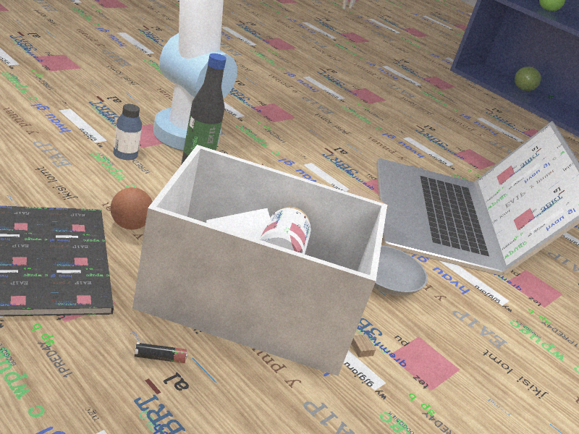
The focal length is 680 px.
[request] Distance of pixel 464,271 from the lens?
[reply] approximately 122.9cm
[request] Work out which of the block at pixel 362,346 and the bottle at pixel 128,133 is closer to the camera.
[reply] the block
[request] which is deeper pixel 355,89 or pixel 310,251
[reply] pixel 355,89
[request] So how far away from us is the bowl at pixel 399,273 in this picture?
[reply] approximately 116.5cm
